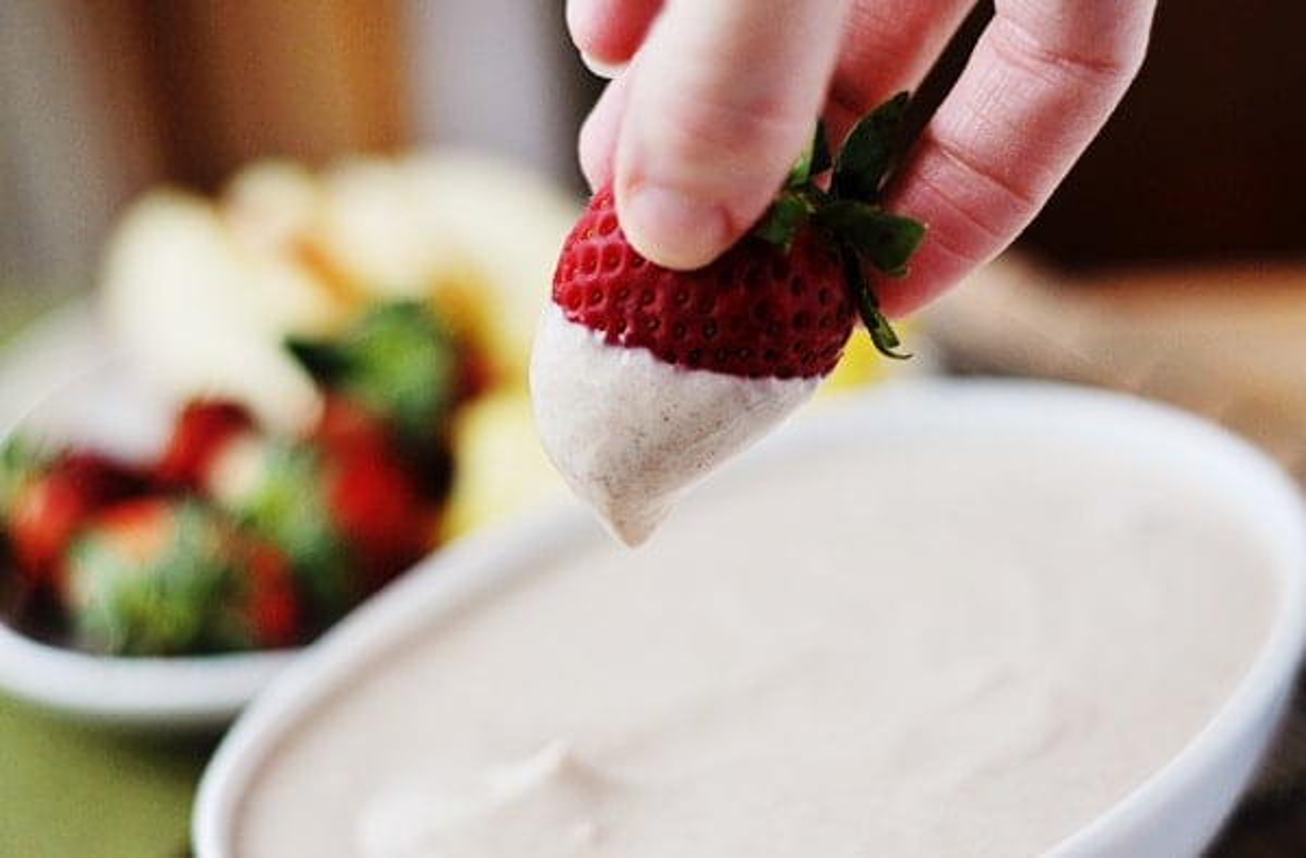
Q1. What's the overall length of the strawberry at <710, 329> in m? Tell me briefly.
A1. close to 0.052 m

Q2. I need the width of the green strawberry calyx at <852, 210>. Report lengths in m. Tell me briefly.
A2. I'd estimate 0.024 m.

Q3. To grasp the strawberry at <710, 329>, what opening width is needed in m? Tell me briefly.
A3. Best guess: 0.030 m.

